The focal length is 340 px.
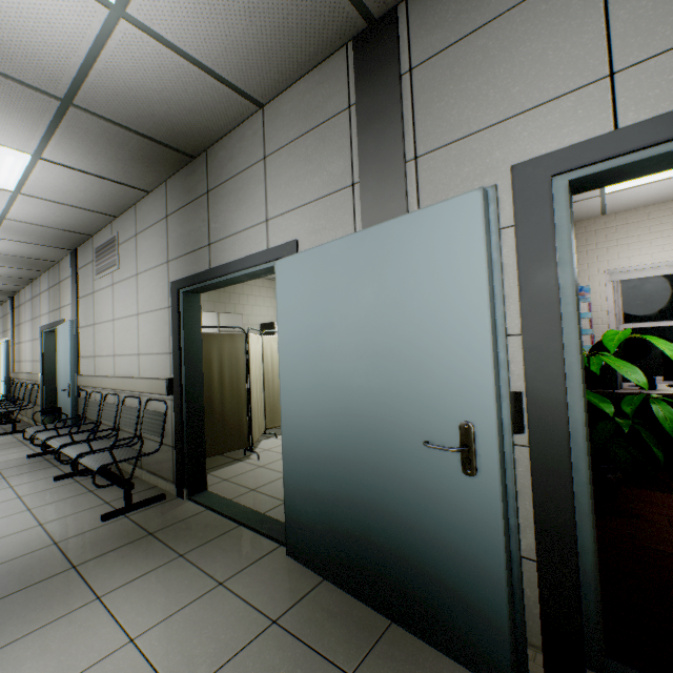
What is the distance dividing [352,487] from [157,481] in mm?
2871

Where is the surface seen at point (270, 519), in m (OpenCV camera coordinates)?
(-0.54, 1.52, 2.79)

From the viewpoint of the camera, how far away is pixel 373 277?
1.77m

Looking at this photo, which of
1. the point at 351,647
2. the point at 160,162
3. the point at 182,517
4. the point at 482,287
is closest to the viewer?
the point at 482,287

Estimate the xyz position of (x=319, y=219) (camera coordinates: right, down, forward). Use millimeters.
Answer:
(-115, -780, 2238)

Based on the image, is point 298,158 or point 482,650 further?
point 298,158

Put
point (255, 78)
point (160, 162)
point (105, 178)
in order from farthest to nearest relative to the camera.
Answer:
1. point (105, 178)
2. point (160, 162)
3. point (255, 78)

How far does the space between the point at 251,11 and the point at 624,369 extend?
138 inches

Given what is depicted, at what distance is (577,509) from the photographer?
4.46 ft

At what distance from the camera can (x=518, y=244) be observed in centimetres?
147

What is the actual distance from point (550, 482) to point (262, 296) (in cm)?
783

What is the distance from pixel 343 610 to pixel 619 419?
292 centimetres

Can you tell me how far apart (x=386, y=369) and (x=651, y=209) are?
18.8ft

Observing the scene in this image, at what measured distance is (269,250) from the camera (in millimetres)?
2520

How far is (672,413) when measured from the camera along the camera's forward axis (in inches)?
102

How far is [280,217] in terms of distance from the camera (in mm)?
2480

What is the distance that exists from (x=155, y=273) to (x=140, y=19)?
7.86 feet

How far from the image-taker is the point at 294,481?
2227mm

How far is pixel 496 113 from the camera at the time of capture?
1551 mm

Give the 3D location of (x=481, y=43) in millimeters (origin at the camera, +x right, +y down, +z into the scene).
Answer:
(685, -1387, 1594)

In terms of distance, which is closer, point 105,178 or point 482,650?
point 482,650

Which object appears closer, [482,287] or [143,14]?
[482,287]

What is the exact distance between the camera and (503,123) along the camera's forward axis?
1534 millimetres
